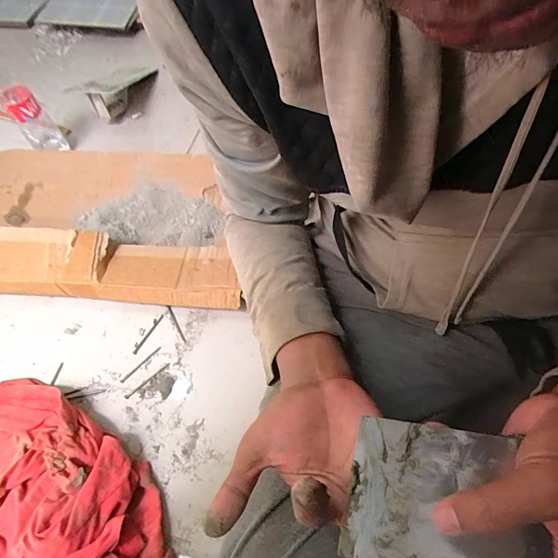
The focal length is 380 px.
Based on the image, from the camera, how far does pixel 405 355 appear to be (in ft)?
1.156

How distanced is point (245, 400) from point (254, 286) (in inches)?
8.95

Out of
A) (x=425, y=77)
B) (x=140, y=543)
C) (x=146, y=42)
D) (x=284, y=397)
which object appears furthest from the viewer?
(x=146, y=42)

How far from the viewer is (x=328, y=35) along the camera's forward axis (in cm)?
19.5

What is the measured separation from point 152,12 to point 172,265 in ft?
1.273

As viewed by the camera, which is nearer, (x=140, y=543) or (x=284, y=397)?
(x=284, y=397)

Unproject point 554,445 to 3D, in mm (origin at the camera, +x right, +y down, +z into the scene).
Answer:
(133, 81, 161)

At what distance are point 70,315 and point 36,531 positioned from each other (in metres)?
0.319

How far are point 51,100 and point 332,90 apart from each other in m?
0.860

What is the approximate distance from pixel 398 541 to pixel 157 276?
1.661 feet

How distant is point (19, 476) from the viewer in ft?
1.553

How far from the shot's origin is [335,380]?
0.275 m

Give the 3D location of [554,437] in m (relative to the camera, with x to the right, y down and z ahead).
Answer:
(0.136, 0.078, 0.164)

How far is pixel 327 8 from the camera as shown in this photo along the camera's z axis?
18.8 cm

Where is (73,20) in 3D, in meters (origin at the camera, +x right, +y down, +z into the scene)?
(-0.510, -0.641, 1.095)

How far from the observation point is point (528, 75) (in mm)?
173

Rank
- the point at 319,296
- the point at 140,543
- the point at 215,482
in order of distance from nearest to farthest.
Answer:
the point at 319,296 < the point at 140,543 < the point at 215,482

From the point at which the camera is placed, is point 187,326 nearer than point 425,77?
No

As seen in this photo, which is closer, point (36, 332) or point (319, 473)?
point (319, 473)

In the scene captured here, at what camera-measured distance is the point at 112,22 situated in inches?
43.81

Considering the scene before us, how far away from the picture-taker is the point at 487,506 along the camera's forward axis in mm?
155

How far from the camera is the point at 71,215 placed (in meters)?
0.726

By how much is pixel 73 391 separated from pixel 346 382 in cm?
45.4
